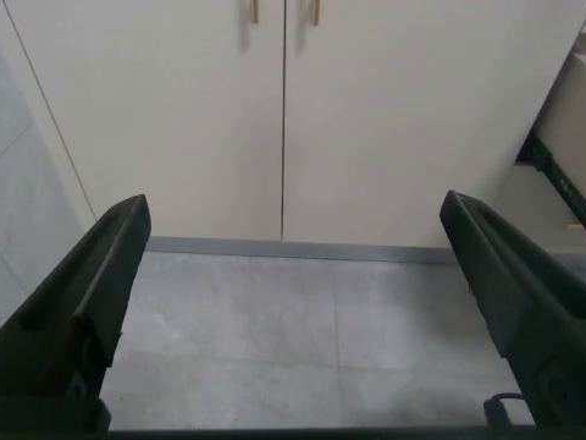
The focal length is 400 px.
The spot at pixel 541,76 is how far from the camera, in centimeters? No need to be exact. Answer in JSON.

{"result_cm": 62}

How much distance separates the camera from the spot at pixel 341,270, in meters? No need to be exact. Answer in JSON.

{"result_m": 0.96}

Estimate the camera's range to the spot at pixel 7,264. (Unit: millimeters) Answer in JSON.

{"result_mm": 606}

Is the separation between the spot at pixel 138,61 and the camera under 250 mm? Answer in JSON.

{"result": false}

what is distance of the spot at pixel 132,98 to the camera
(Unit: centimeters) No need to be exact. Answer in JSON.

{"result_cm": 64}

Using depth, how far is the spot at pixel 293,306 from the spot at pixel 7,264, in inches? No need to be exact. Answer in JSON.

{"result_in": 22}

